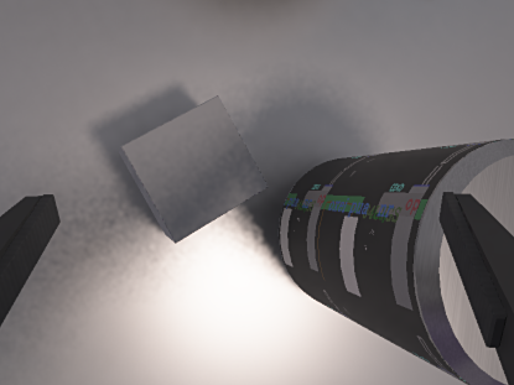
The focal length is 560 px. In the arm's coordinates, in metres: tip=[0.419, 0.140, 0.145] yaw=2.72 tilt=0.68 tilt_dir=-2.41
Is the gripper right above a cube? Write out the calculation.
Cube: at (193, 168)
Where the gripper would land if it went straight down: (198, 198)
Gap right in the picture ≈ -0.002 m
Gap up in the picture ≈ 0.011 m
Picture right, in the arm's axes = (cos(yaw), sin(yaw)) = (cos(2.72), sin(2.72)) = (-0.912, 0.409)
Picture up, in the arm's axes = (-sin(yaw), cos(yaw)) = (-0.409, -0.912)
Move = gap right × picture right + gap up × picture up = -0.002 × (-0.912, 0.409) + 0.011 × (-0.409, -0.912) = (-0.003, -0.011) m
New position = tip + move = (0.419, 0.140) + (-0.003, -0.011) = (0.416, 0.129) m
Length of the move = √((-0.003)² + (-0.011)²) = 0.011 m
Lined up (within 0.02 m)? 0.011 < 0.02, so yes
